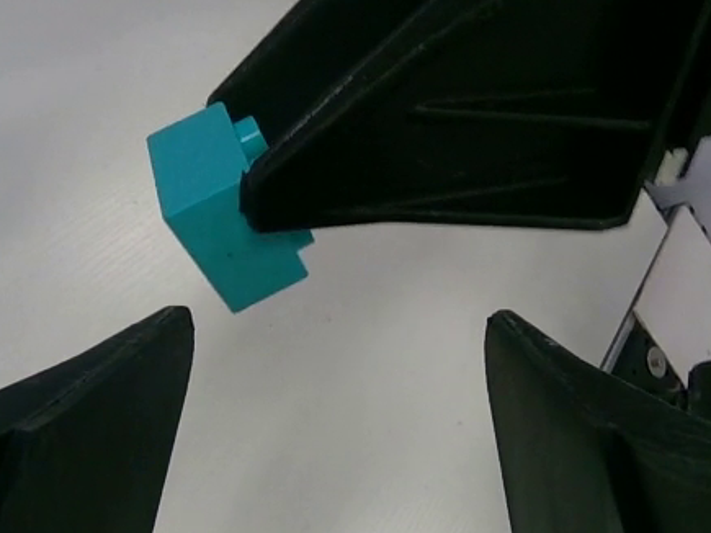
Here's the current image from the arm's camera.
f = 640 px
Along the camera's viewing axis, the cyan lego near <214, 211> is 12.0 cm out.
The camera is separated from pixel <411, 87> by 11.1 cm.
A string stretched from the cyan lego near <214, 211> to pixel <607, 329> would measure 53.9 cm.
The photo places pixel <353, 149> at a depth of 11.4 cm.
